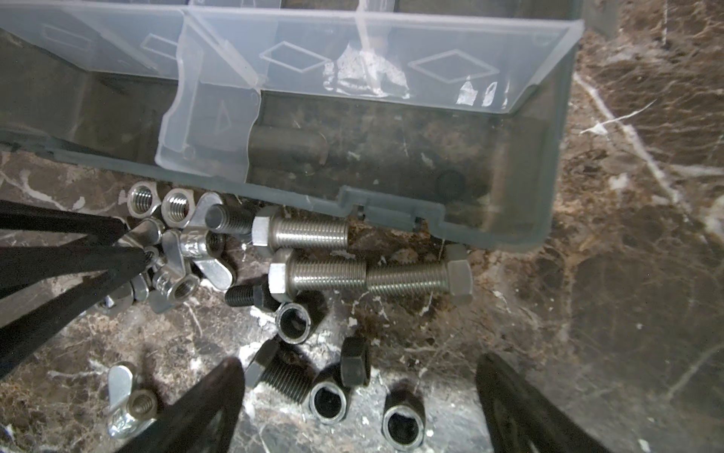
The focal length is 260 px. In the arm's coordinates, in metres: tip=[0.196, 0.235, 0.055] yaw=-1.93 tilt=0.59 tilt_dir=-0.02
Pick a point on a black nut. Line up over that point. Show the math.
Black nut: at (355, 346)
Spot straight below the gripper: (378, 330)
Error right in the image ≈ -0.008 m
Error up in the image ≈ -0.003 m
Image right, in the arm's axes = (cos(yaw), sin(yaw)) = (cos(-1.93), sin(-1.93)) = (-0.352, -0.936)
Image up, in the arm's axes = (-sin(yaw), cos(yaw)) = (0.936, -0.352)
Move = error right × image right + error up × image up = -0.008 × (-0.352, -0.936) + (-0.003) × (0.936, -0.352) = (0.000, 0.009) m
New position = tip + move = (0.196, 0.235) + (0.000, 0.009) = (0.196, 0.244) m
Distance to move = √(0.000² + 0.009²) = 0.009 m
Lined up before the move (within 0.02 m)? 0.009 < 0.02, so yes
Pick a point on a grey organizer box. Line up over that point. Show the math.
Grey organizer box: at (468, 77)
Spot straight below the gripper: (378, 330)
Error right in the image ≈ 0.046 m
Error up in the image ≈ 0.111 m
Image right, in the arm's axes = (cos(yaw), sin(yaw)) = (cos(-1.93), sin(-1.93)) = (-0.352, -0.936)
Image up, in the arm's axes = (-sin(yaw), cos(yaw)) = (0.936, -0.352)
Move = error right × image right + error up × image up = 0.046 × (-0.352, -0.936) + 0.111 × (0.936, -0.352) = (0.088, -0.082) m
New position = tip + move = (0.196, 0.235) + (0.088, -0.082) = (0.284, 0.153) m
Distance to move = √(0.088² + (-0.082)²) = 0.120 m
Lined up before the move (within 0.02 m)? 0.120 ≥ 0.02, so no
